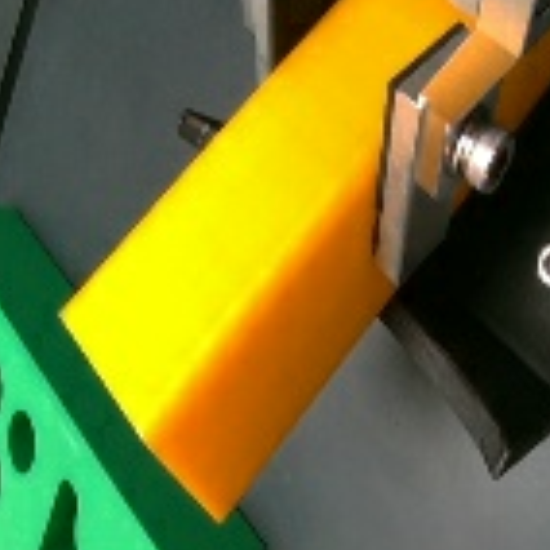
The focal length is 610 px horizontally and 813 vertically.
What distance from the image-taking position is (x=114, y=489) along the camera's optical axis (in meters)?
0.242

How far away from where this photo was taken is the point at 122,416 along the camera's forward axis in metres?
0.277

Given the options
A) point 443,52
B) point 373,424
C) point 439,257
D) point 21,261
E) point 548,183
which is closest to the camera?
point 443,52

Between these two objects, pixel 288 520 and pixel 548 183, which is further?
pixel 288 520

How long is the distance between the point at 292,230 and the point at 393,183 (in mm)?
23

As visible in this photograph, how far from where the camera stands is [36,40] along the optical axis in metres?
0.366

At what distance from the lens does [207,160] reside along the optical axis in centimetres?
13.8

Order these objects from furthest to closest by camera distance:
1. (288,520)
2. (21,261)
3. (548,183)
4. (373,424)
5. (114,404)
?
(21,261), (114,404), (288,520), (373,424), (548,183)

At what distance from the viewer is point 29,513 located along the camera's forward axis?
27.5 cm

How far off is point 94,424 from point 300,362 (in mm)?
159

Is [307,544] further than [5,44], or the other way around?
[5,44]

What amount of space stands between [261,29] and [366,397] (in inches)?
4.79

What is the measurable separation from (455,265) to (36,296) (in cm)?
21.5

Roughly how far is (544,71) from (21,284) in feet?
0.841

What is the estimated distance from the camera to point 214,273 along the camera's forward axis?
4.68 inches

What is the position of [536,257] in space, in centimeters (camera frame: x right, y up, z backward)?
(8.4, 0.4, -18.9)

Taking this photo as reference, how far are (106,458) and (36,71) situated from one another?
19.8cm

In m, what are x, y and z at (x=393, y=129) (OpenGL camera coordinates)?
(0.024, 0.022, -0.122)

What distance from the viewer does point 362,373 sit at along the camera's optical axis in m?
0.234

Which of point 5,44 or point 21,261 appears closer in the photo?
point 21,261

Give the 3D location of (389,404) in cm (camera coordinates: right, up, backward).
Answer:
(4.3, -3.7, -22.6)

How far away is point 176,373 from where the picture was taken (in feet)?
0.369

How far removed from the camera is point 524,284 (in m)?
0.191
